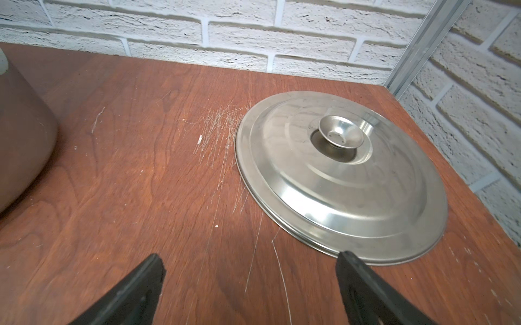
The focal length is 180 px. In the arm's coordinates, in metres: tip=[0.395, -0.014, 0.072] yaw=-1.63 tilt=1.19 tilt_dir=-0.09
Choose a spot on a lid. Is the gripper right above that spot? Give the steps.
Lid: at (344, 181)
Going straight down, the gripper lands at: (245, 285)
Offset right in the image ≈ 0.097 m
Offset up in the image ≈ 0.084 m
Image right, in the arm's axes = (cos(yaw), sin(yaw)) = (cos(-1.63), sin(-1.63)) = (-0.059, -0.998)
Image up, in the arm's axes = (-sin(yaw), cos(yaw)) = (0.998, -0.059)
Move = offset right × image right + offset up × image up = 0.097 × (-0.059, -0.998) + 0.084 × (0.998, -0.059) = (0.078, -0.102) m
Goal = tip + move = (0.395, -0.014) + (0.078, -0.102) = (0.473, -0.116) m
Distance to move = √(0.078² + (-0.102)²) = 0.128 m
Lined up (within 0.02 m)? 0.128 ≥ 0.02, so no
